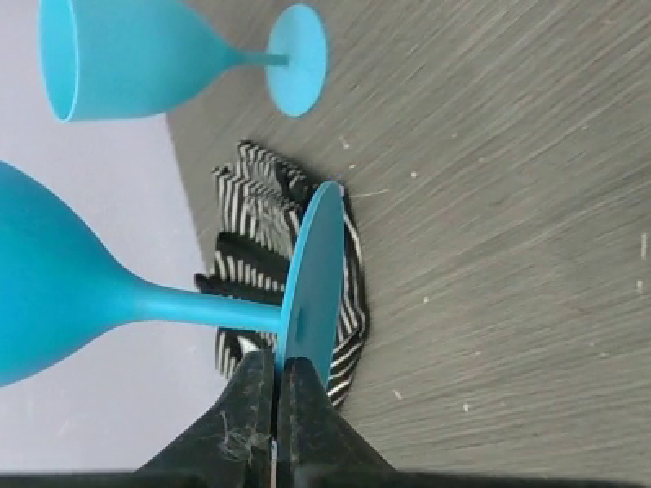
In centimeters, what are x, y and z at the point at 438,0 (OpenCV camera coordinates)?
(5.9, -12.7, 35.2)

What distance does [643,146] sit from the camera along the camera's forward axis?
27.1 cm

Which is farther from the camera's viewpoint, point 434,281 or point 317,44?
point 317,44

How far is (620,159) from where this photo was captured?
27.9 cm

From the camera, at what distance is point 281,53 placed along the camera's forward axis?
0.471 m

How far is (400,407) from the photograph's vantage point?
0.404m

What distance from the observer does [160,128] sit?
26.60 inches

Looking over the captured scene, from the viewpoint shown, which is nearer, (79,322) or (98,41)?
(79,322)

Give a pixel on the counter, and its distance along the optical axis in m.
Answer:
(575, 147), 0.295 m

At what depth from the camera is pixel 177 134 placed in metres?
0.636

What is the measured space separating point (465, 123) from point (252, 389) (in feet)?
0.841

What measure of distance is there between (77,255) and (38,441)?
0.446 meters

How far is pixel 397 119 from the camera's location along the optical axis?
0.385m

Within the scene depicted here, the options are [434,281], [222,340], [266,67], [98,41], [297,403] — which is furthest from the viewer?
[222,340]

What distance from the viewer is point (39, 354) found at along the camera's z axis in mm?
166

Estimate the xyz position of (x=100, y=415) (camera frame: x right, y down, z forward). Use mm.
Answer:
(-210, 159, 571)

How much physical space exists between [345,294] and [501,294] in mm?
121

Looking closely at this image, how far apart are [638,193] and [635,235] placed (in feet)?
0.057
